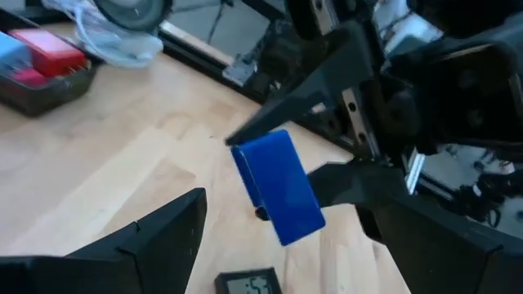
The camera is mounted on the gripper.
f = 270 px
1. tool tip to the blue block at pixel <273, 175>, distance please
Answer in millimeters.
It's 11 millimeters.
